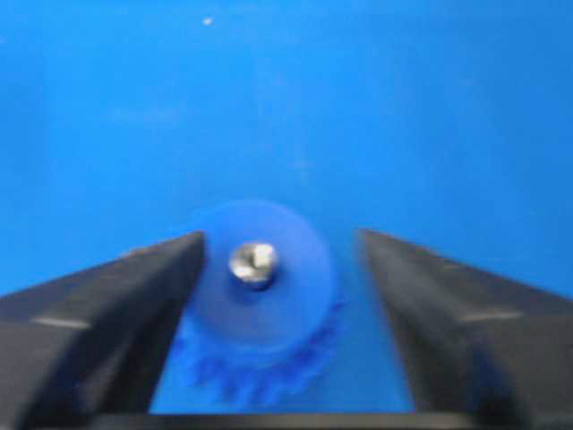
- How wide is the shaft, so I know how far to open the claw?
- 1.3 cm
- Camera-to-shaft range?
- 16.2 cm
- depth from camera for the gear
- 16.5 cm
